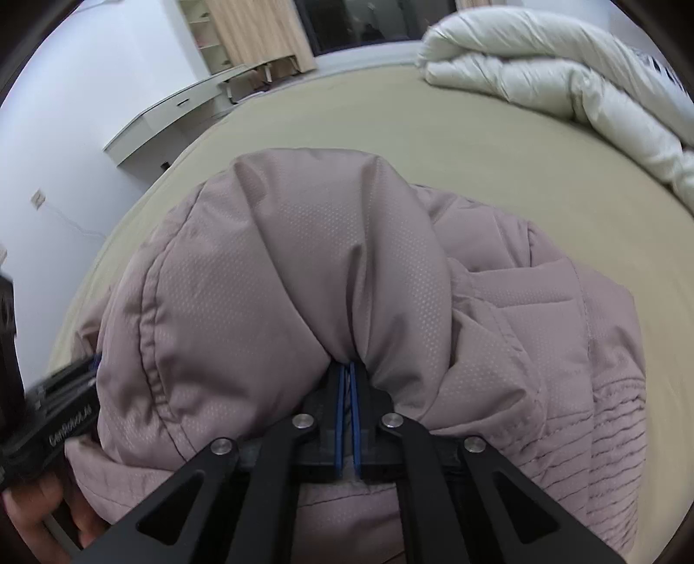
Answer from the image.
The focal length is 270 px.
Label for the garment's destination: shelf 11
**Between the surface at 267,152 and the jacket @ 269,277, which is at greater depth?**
The surface at 267,152.

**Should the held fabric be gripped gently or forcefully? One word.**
Gently

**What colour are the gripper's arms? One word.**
Black

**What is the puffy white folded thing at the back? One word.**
Duvet

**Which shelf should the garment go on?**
Shelf 11

